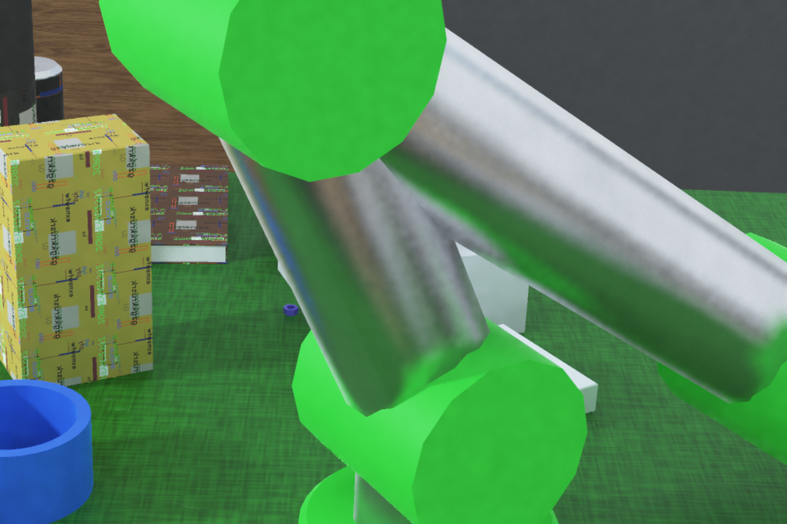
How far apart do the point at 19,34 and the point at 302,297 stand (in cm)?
45.7

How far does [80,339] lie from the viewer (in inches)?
41.09

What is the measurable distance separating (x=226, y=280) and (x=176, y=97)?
1.781 feet

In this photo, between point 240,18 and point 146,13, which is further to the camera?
point 146,13

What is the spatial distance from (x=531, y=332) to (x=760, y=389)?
323 mm

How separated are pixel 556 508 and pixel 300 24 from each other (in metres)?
0.414

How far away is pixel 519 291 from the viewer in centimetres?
114.3

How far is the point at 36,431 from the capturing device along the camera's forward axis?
3.167 feet

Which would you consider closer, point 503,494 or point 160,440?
point 503,494

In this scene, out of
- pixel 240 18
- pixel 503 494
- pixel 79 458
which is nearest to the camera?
pixel 240 18

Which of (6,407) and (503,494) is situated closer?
(503,494)

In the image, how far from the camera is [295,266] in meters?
0.739

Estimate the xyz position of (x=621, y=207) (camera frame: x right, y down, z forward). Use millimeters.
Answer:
(110, -26, 764)

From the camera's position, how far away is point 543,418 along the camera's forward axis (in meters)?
0.800

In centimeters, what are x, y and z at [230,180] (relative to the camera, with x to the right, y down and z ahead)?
(-14.5, -7.3, 141.5)

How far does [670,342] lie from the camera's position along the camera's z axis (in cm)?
81.9

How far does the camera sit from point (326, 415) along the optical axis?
828 millimetres

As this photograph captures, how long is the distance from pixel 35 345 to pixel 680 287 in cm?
44.6

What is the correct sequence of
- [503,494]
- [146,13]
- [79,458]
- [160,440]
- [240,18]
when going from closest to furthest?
[240,18], [146,13], [503,494], [79,458], [160,440]

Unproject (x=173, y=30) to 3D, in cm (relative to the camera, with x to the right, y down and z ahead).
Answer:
(-9.1, -9.6, 65.5)

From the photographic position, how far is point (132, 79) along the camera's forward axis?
2464mm

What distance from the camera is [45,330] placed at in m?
1.029

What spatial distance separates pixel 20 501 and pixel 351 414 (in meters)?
0.212
